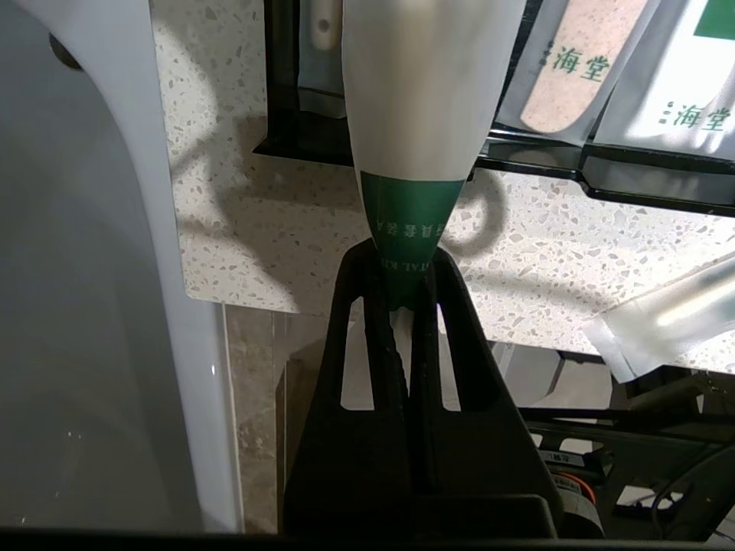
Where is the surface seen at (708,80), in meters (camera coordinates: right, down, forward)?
(0.127, -0.073, 0.190)

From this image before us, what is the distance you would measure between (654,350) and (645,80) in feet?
0.453

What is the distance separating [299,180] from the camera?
24.4cm

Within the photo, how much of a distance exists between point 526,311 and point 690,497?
30.4 cm

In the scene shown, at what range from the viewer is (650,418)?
424mm

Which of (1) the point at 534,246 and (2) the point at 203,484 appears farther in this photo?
(2) the point at 203,484

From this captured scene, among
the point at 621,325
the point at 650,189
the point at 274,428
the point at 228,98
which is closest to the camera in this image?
the point at 650,189

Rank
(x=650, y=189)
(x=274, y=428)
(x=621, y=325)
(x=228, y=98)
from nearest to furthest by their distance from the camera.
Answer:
(x=650, y=189)
(x=228, y=98)
(x=621, y=325)
(x=274, y=428)

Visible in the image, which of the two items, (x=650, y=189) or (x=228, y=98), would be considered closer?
(x=650, y=189)

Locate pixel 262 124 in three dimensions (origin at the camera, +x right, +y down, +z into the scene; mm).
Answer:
(-48, -70, 230)

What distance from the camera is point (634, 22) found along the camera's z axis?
0.184m

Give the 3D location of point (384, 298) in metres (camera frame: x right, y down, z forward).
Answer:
(0.004, 0.005, 0.116)

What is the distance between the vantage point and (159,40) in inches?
8.45

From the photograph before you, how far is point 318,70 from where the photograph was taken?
8.07 inches

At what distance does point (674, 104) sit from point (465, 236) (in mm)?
100

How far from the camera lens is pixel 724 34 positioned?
18.0 cm

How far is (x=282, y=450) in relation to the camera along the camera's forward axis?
79.1 cm

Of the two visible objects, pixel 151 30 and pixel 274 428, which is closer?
pixel 151 30

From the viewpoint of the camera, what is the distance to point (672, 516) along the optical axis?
44.8cm

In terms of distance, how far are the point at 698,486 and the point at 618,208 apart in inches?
12.89

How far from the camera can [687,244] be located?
0.239 metres

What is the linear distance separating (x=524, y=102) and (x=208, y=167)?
0.489ft

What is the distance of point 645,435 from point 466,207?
0.967ft
